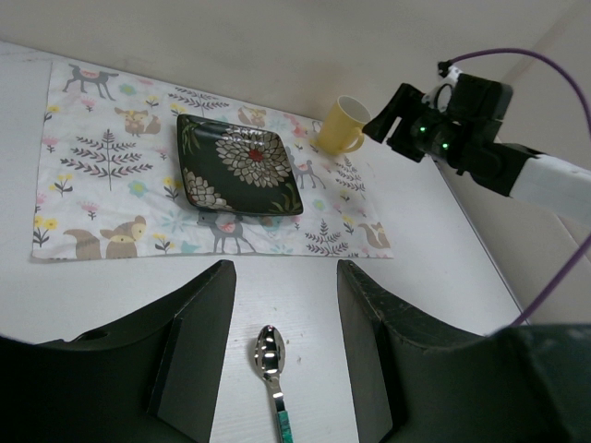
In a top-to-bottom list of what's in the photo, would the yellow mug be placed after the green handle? no
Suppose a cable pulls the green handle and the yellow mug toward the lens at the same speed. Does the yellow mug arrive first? no
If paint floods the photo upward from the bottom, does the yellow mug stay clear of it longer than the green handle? yes
